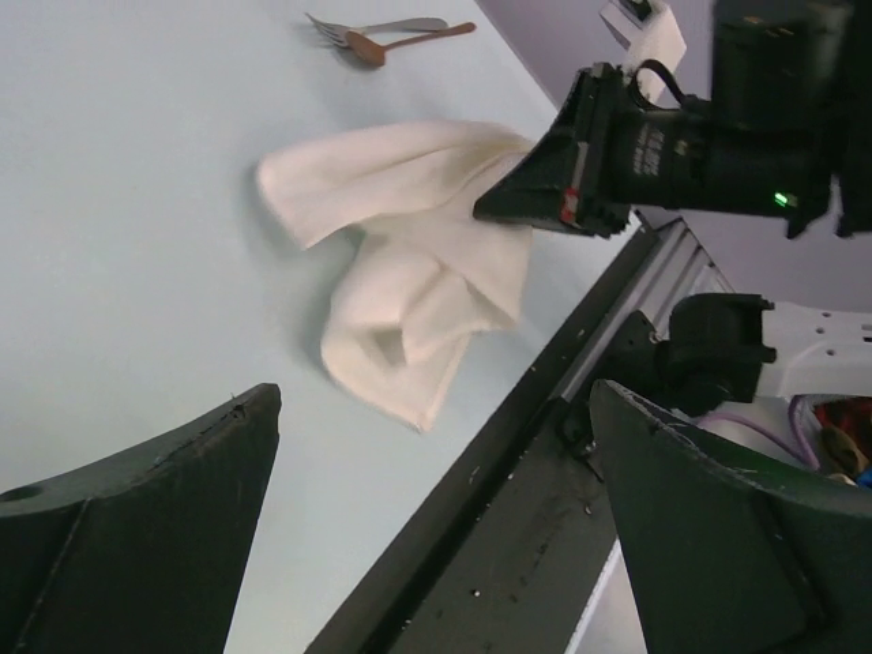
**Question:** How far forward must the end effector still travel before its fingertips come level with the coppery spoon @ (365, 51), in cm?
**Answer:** Close to 42.7 cm.

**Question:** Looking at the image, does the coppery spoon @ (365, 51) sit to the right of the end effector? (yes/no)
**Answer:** no

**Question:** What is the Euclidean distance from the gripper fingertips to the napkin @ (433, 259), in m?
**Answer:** The gap is 0.234 m.

